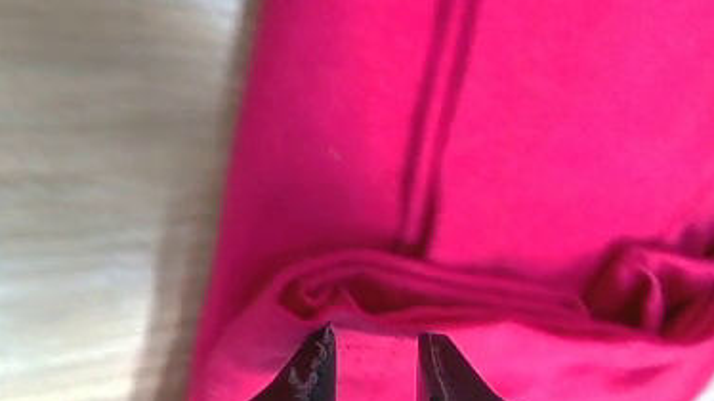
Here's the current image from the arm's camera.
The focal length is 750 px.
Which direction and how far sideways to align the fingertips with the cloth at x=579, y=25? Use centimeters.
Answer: right: 3.9 centimeters
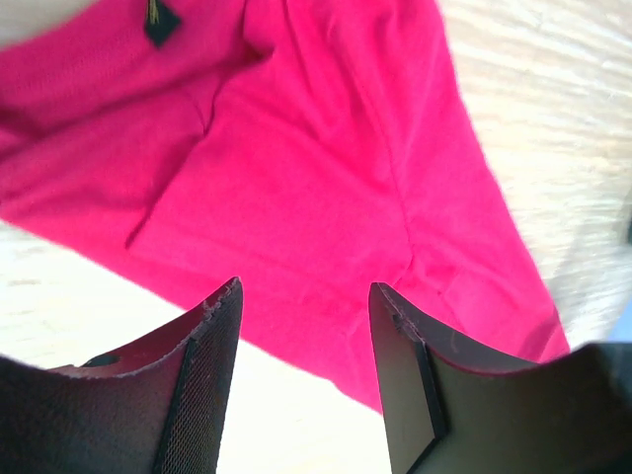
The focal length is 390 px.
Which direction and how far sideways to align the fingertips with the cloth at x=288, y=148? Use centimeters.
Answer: left: 1.1 centimeters
